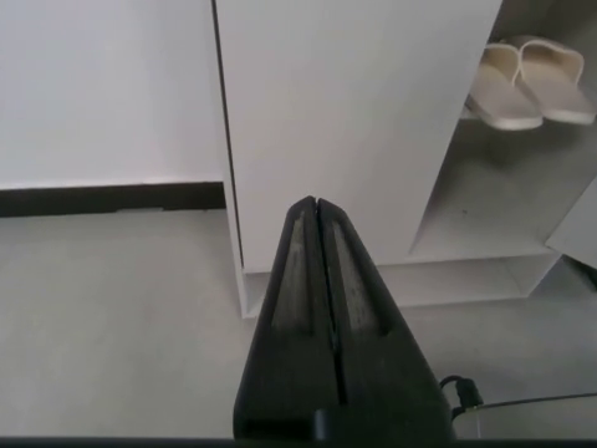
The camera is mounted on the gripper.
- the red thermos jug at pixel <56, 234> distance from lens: Not visible.
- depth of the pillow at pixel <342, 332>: Not in view.
